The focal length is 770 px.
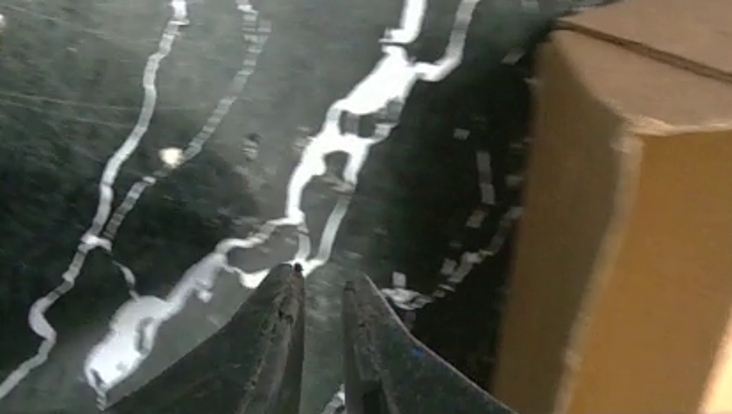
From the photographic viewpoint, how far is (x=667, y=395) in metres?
0.185

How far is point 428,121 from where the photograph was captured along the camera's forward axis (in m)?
0.172

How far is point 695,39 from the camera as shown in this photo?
0.564ft

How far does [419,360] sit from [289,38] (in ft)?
0.221

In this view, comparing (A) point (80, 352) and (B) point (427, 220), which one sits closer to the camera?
(A) point (80, 352)

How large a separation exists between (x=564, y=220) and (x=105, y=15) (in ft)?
0.351

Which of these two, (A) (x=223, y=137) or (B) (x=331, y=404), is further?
(B) (x=331, y=404)

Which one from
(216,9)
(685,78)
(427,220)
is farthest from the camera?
(427,220)

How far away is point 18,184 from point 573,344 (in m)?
0.119

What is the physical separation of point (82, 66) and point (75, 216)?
26 mm

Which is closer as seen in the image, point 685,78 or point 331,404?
point 685,78

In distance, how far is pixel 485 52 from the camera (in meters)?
0.174

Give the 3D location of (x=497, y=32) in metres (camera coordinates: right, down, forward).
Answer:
(0.030, -0.040, 0.174)

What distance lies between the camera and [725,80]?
0.512ft

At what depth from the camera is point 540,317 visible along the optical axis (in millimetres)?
192

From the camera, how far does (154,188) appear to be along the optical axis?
0.134 metres

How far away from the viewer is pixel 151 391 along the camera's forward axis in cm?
8.7

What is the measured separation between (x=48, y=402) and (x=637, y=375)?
13.1 cm

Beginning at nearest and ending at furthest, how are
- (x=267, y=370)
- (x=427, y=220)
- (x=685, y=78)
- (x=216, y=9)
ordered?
(x=267, y=370) → (x=216, y=9) → (x=685, y=78) → (x=427, y=220)

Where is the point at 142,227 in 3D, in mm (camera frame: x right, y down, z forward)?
(-40, 4, 136)

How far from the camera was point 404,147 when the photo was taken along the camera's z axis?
17.1 centimetres

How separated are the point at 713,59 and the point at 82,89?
126 millimetres

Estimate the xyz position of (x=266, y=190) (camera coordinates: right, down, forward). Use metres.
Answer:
(-0.020, -0.003, 0.150)
